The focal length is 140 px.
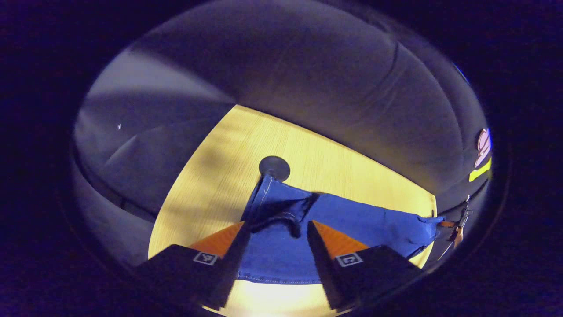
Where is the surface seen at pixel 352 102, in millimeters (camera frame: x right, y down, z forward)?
(131, -122, 213)

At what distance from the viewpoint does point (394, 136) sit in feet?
0.821

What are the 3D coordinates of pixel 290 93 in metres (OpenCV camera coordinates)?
(0.019, -0.148, 0.246)

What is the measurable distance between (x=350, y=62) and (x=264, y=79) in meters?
0.156

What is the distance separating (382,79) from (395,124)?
12.7 centimetres

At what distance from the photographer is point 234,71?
7.95 inches

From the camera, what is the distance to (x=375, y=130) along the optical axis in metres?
0.266

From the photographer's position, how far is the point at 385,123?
226mm

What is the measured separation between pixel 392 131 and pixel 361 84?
15.7 centimetres

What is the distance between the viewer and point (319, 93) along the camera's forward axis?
22.2cm

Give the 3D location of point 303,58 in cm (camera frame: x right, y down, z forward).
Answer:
(3.3, -17.0, 15.3)

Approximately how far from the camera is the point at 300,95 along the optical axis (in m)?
0.244

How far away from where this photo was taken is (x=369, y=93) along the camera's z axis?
0.176 meters

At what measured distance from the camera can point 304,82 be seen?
8.04 inches

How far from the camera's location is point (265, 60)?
6.70 inches

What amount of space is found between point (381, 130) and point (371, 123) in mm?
37

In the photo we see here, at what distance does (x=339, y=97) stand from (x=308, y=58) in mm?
99

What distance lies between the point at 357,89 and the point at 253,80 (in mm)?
190
